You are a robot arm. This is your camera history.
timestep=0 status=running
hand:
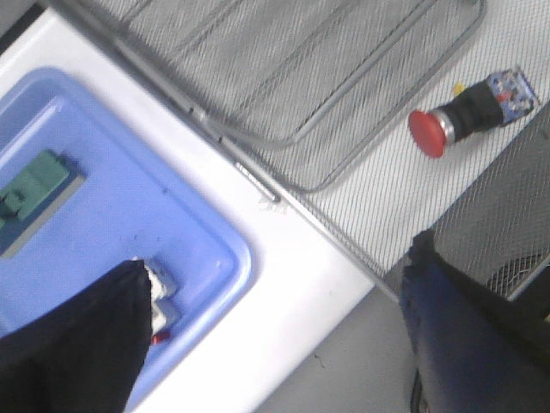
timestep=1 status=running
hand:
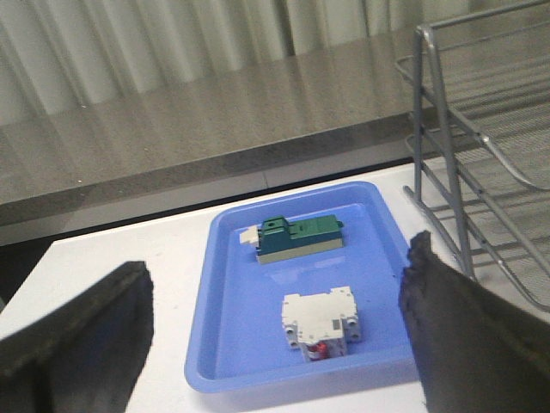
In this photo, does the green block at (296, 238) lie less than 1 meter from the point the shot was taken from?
yes
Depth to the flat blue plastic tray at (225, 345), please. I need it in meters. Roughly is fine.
0.47 meters
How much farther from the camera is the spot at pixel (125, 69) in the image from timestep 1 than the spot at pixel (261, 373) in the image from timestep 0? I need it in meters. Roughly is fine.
0.83 meters
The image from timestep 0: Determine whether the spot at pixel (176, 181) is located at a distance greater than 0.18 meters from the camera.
yes
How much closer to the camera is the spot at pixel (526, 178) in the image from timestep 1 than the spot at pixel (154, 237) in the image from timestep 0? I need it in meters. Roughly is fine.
0.09 meters
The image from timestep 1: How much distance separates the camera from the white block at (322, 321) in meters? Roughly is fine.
0.42 meters
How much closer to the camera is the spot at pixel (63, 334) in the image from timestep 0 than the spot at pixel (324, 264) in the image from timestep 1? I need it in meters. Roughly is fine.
0.48 meters
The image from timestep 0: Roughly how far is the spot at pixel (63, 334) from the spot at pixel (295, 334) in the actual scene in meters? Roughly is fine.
0.35 meters
